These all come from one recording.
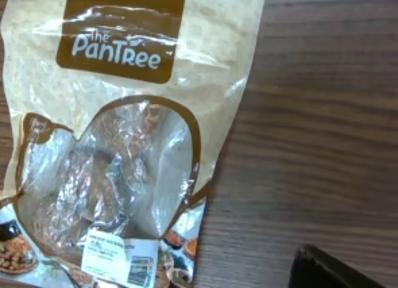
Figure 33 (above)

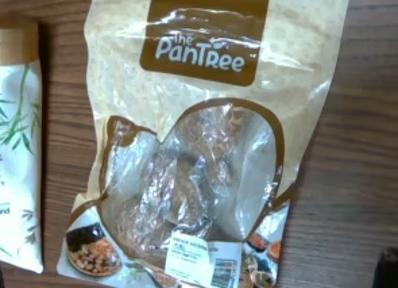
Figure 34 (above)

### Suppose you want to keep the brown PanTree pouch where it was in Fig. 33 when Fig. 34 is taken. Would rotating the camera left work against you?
yes

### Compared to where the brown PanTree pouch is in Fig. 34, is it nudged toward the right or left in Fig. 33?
left

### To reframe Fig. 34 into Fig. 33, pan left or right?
right

